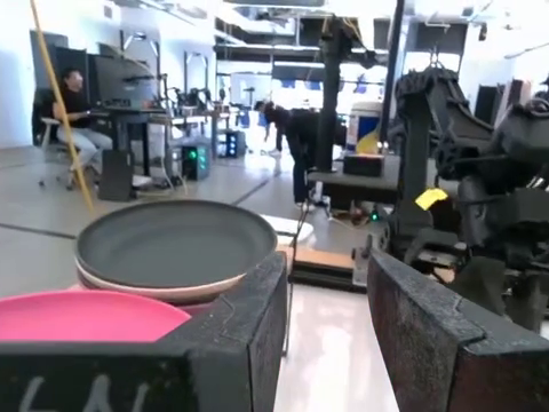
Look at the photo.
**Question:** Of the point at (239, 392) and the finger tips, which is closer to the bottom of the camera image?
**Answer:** the point at (239, 392)

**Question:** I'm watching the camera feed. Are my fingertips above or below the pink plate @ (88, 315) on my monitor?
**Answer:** above

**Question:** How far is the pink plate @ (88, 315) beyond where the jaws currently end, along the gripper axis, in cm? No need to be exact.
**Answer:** 12 cm

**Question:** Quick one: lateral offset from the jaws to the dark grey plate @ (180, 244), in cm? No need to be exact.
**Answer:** left 14 cm

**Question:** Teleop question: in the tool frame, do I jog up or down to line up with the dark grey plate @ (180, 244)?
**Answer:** down

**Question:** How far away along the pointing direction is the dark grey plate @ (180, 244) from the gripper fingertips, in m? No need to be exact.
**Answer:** 0.28 m

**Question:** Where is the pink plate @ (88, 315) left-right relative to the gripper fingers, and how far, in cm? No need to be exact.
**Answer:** left 16 cm

